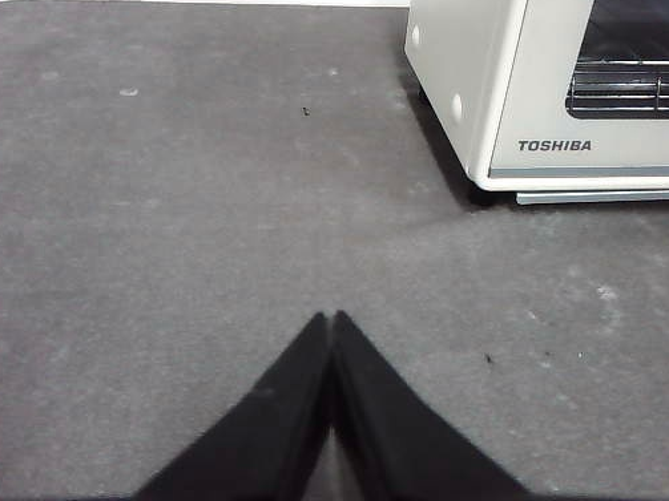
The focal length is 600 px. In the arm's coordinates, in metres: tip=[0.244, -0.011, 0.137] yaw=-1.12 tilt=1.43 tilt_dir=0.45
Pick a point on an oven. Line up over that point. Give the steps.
Oven: pixel (482, 23)
Going straight down, the gripper lands: below the image
Gap right in the image: about 0.078 m
Gap up in the image: about 0.229 m
Image right, in the arm's axes = (cos(yaw), sin(yaw)) = (cos(-1.12), sin(-1.12)) = (0.436, -0.900)
Image up, in the arm's axes = (-sin(yaw), cos(yaw)) = (0.900, 0.436)
Move = gap right * image right + gap up * image up = 0.078 * (0.436, -0.900) + 0.229 * (0.900, 0.436) = (0.240, 0.030) m
New position = tip + move = (0.244, -0.011) + (0.240, 0.030) = (0.484, 0.019) m
Distance to move = sqrt(0.240^2 + 0.030^2) = 0.242 m
Lined up to begin with (within 0.02 m)? 0.242 >= 0.02, so no
